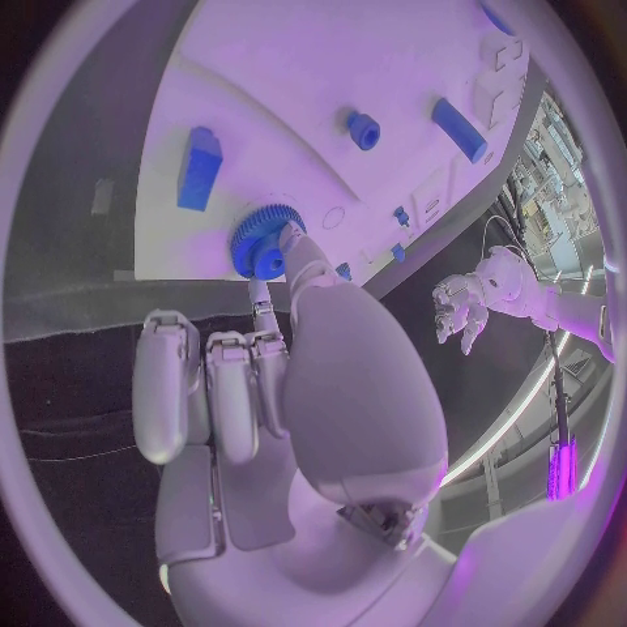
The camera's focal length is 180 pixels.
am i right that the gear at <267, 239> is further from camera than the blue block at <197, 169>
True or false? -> true
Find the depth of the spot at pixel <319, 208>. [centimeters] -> Roughly 13.3 cm from the viewpoint.
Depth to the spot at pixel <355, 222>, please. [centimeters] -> About 17.3 cm from the camera.
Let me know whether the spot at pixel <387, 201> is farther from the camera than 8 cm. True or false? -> true
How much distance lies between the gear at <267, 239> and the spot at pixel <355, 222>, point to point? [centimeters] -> Around 10.4 cm, point to point.
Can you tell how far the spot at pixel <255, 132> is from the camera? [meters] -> 0.066 m.
